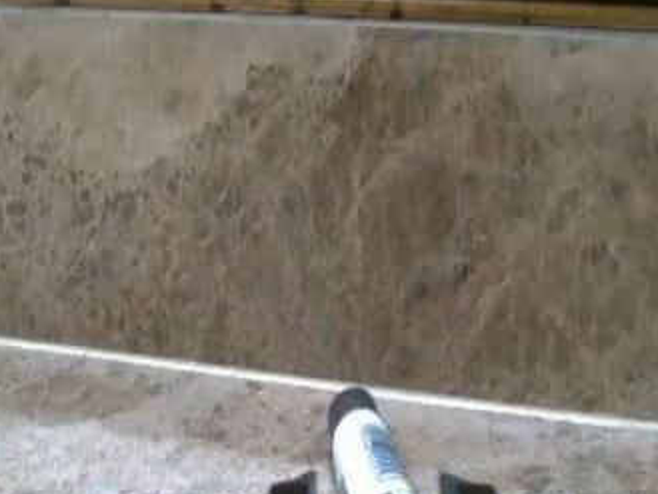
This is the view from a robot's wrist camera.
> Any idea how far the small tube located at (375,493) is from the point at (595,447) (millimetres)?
About 113 mm.
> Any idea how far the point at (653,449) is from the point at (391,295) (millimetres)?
About 118 mm.
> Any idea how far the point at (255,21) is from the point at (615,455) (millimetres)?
About 198 mm.
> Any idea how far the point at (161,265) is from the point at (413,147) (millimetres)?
About 123 mm.
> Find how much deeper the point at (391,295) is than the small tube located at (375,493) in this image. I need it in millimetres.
About 81 mm.
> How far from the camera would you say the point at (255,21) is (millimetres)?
About 271 mm.
